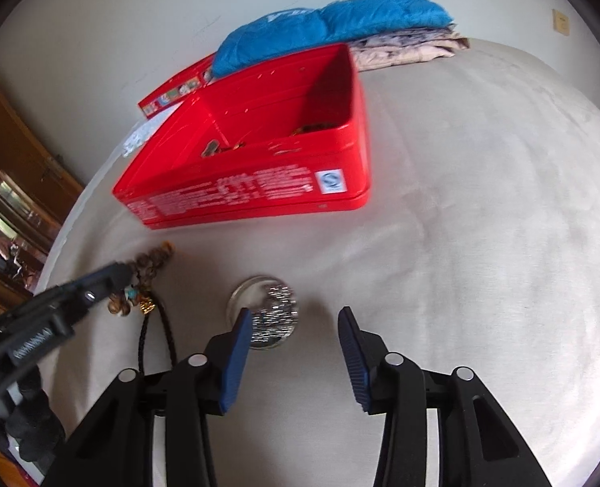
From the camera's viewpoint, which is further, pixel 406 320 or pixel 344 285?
pixel 344 285

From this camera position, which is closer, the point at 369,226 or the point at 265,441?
the point at 265,441

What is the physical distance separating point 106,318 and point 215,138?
0.279m

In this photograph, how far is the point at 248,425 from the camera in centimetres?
11.3

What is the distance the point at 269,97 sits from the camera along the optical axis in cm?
31.8

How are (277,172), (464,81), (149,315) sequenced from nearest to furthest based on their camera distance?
(277,172) < (149,315) < (464,81)

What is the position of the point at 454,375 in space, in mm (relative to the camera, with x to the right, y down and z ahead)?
(56, 46, 66)

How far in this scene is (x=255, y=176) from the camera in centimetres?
15.8

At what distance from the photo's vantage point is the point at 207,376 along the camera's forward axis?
0.218 feet

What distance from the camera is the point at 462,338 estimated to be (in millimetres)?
104

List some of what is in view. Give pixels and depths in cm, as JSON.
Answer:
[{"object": "small round silver dish", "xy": [263, 313], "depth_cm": 14.7}, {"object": "pale sheet", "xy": [475, 217], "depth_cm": 13.6}]

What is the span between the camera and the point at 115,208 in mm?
333

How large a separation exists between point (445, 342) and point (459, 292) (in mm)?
30

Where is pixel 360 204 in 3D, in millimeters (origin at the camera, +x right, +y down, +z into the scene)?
(43, -28, 169)

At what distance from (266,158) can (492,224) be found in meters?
0.156

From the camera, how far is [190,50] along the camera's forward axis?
0.543 metres

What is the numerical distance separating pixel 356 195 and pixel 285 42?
36.3 cm

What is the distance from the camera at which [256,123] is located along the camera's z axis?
301mm
